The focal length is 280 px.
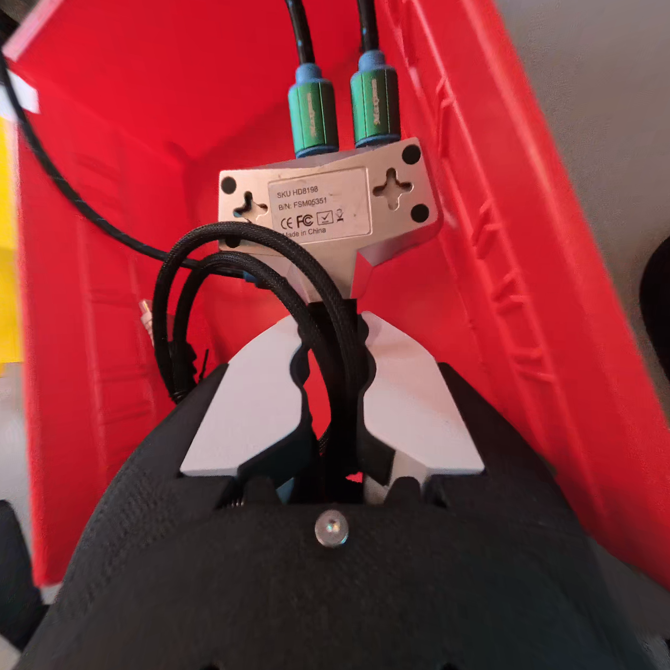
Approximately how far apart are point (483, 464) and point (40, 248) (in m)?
0.22

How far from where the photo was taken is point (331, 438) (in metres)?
0.10

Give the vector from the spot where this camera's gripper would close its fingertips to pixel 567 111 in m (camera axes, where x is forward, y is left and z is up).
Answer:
(0.004, -0.122, 0.107)

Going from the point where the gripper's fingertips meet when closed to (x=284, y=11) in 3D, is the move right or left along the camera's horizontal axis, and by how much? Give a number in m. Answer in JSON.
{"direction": "left", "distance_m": 0.029}

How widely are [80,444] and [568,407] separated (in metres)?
0.19

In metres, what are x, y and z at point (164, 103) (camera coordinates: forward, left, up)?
(0.191, 0.116, 0.157)

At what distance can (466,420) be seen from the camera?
0.241ft

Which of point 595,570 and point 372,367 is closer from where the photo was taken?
point 595,570

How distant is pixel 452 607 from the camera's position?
41mm

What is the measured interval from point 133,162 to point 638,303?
0.32 m

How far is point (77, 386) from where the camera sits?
5.45 inches

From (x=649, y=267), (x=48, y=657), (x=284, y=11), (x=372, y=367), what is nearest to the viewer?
(x=48, y=657)

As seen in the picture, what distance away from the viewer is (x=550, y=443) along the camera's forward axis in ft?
0.30

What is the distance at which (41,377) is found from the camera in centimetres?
12.9

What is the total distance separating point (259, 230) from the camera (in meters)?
0.10

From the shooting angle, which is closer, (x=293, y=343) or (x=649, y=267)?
(x=293, y=343)

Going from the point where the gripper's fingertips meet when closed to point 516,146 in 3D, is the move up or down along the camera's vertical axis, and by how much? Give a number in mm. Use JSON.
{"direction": "up", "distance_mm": 34}

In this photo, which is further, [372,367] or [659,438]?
[372,367]

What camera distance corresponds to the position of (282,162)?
104 millimetres

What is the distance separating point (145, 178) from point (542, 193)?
10.27 inches

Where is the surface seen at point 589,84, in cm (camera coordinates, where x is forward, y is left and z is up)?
(14.4, -13.1, 12.9)

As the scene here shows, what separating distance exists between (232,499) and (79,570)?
0.084ft

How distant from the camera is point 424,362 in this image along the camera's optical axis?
0.09 m

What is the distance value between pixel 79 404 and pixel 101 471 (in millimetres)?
34

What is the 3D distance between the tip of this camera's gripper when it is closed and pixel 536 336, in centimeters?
8.7

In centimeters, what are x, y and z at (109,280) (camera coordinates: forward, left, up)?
(16.9, 13.6, 3.3)

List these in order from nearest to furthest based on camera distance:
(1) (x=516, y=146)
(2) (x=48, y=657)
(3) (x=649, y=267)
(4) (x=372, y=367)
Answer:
(2) (x=48, y=657) < (1) (x=516, y=146) < (4) (x=372, y=367) < (3) (x=649, y=267)
